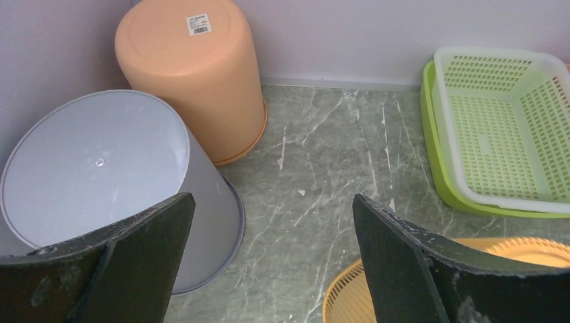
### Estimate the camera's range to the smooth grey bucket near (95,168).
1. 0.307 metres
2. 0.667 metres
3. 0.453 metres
1

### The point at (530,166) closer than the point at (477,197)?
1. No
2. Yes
1

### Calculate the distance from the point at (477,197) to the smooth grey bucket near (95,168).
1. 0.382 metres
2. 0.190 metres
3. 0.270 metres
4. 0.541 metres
4

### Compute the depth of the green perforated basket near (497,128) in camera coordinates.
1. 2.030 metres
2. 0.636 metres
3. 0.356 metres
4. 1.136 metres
2

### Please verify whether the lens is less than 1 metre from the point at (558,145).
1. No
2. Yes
2

